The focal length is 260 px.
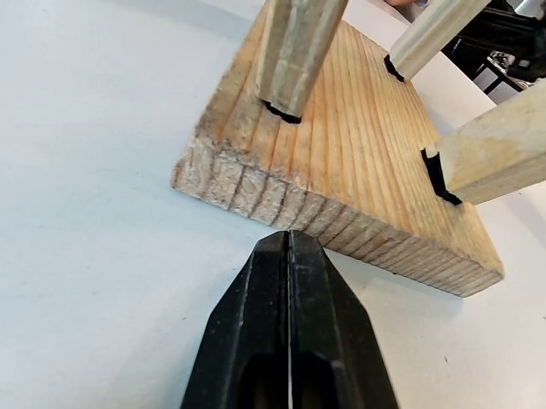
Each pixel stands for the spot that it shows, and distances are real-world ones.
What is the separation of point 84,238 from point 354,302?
7.9 cm

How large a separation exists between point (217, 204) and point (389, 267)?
3.33 inches

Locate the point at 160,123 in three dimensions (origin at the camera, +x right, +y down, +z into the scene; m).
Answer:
(-0.051, -0.041, 0.109)

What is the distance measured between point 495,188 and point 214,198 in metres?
0.13

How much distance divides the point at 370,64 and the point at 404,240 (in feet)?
0.53

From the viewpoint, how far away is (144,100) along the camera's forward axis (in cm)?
11.2

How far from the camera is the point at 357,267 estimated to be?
4.52 inches

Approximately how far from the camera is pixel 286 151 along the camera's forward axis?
0.301 feet

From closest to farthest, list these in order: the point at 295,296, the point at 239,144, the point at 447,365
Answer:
the point at 295,296 → the point at 239,144 → the point at 447,365

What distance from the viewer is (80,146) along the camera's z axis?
90mm

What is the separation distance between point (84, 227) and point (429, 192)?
141 mm

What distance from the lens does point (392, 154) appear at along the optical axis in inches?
4.97

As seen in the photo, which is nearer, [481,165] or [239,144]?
[239,144]

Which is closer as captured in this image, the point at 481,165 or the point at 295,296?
the point at 295,296

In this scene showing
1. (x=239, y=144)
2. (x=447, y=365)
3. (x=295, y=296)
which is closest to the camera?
(x=295, y=296)

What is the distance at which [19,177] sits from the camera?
0.08m

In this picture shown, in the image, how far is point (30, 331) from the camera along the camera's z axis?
6.3 centimetres

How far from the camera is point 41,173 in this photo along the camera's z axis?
81 millimetres

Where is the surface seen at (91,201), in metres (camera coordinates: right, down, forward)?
(-0.061, -0.006, 0.083)

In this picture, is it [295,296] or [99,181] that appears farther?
[99,181]

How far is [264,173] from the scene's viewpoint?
8.2cm

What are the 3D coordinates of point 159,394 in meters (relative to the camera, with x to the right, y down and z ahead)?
(-0.032, 0.045, 0.068)

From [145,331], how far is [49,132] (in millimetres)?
75
